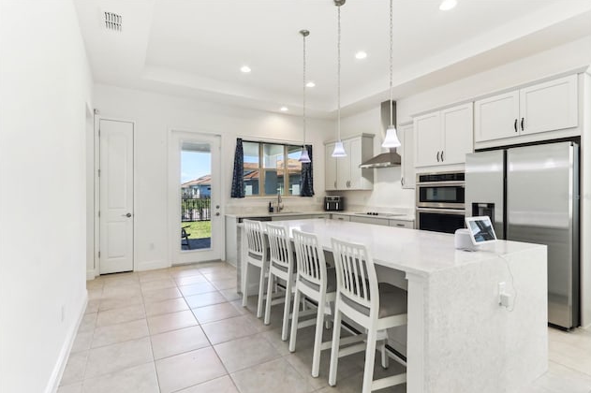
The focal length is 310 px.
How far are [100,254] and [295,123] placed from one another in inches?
164

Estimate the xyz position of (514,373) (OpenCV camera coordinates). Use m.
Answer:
(1.35, 1.09, 1.89)

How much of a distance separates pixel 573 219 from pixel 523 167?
612 millimetres

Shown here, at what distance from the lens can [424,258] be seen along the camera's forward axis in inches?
68.9

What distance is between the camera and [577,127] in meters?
2.74

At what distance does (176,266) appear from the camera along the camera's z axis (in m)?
5.19

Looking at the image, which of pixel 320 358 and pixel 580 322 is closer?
pixel 320 358

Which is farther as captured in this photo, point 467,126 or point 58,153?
point 467,126

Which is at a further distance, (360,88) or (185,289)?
(360,88)

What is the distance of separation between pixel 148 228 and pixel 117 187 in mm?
793

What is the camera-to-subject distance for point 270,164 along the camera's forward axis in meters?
6.17

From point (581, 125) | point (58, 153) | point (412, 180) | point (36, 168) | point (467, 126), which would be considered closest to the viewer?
point (36, 168)

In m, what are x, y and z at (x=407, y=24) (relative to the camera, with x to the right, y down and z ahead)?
(1.23, -1.89, 3.36)

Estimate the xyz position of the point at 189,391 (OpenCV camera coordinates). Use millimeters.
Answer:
(-670, 1237, 1944)

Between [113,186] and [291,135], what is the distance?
131 inches

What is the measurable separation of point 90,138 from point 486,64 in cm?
547

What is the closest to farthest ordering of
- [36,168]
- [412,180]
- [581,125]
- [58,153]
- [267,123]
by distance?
1. [36,168]
2. [58,153]
3. [581,125]
4. [412,180]
5. [267,123]

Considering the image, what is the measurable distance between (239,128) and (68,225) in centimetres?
360

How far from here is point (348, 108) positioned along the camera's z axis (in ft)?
18.9

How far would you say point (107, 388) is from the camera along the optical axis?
1973mm

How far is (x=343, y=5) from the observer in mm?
3019

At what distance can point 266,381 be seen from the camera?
2.04 metres

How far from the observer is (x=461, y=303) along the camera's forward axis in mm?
1625
